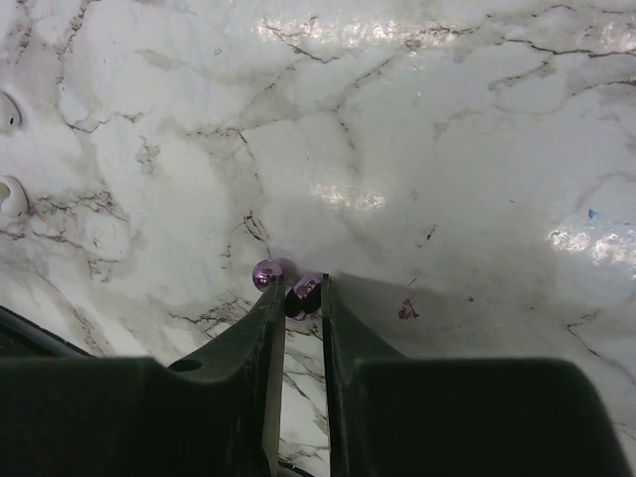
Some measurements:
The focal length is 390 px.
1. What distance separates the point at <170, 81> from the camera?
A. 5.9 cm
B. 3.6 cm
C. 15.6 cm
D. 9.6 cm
C
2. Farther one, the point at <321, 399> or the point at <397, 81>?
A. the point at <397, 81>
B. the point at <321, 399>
B
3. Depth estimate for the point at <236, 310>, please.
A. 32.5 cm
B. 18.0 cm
B
